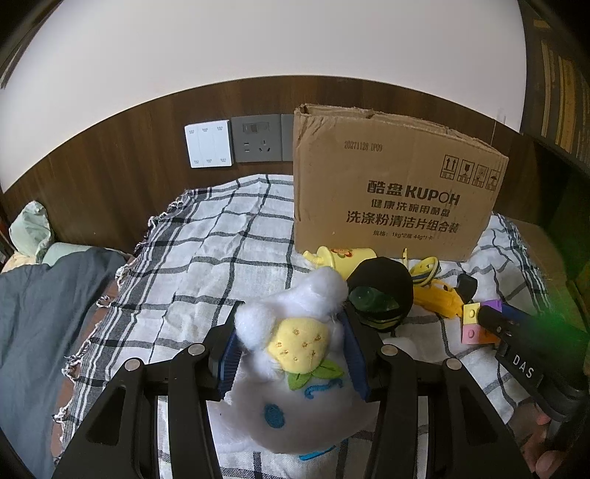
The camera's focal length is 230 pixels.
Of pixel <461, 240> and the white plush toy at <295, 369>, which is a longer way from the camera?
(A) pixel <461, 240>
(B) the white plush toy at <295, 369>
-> (A)
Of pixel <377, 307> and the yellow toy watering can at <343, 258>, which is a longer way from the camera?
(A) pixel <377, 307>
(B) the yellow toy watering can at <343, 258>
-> (B)
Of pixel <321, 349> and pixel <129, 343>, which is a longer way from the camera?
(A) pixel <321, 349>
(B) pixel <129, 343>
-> (B)
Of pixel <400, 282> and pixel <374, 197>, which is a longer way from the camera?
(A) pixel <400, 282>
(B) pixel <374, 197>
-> (B)
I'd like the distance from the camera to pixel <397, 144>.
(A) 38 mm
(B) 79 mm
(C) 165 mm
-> (C)
